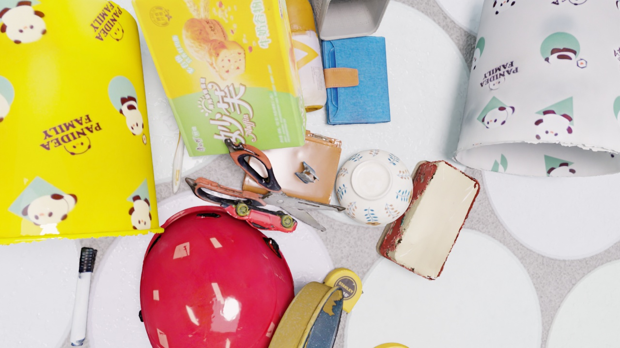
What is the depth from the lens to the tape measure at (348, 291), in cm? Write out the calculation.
Edge pixels: (329, 272), (354, 305)
Physical size parallel to the image plane ≈ 6.2 cm
Apparent size = √((354 - 329)² + (305 - 272)²) = 41 px
Focal length ≈ 440 px
Depth = focal length · physical size / apparent size = 440 · 6.2 / 41 = 66.5 cm
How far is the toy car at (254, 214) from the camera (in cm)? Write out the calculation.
Edge pixels: (220, 205), (296, 227)
Physical size parallel to the image plane ≈ 10.6 cm
Apparent size = √((296 - 220)² + (227 - 205)²) = 79 px
Depth = focal length · physical size / apparent size = 440 · 10.6 / 79 = 59.0 cm
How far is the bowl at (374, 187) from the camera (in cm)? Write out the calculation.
Edge pixels: (335, 187), (413, 187)
Physical size parallel to the image plane ≈ 11.1 cm
Apparent size = 413 - 335 = 78 px
Depth = focal length · physical size / apparent size = 440 · 11.1 / 78 = 62.6 cm
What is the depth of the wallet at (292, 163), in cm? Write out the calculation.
Edge pixels: (244, 175), (333, 188)
Physical size parallel to the image plane ≈ 13.2 cm
Apparent size = √((333 - 244)² + (188 - 175)²) = 90 px
Depth = focal length · physical size / apparent size = 440 · 13.2 / 90 = 64.5 cm
